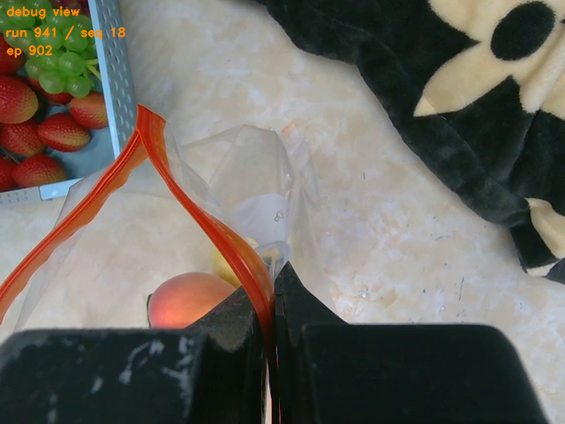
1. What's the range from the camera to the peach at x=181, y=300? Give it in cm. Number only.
22.4
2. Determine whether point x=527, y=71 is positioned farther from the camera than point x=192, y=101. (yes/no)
no
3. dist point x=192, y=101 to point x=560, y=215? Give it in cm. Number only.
34.2
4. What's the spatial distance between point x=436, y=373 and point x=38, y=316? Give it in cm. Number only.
40.9
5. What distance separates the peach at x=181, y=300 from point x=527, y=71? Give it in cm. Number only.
27.0
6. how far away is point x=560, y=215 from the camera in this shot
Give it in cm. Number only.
27.6
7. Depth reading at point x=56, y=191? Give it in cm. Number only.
25.9
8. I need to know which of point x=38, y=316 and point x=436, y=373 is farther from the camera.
point x=38, y=316
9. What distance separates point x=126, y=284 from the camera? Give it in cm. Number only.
34.2
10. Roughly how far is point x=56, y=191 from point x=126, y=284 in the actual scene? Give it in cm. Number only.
12.2
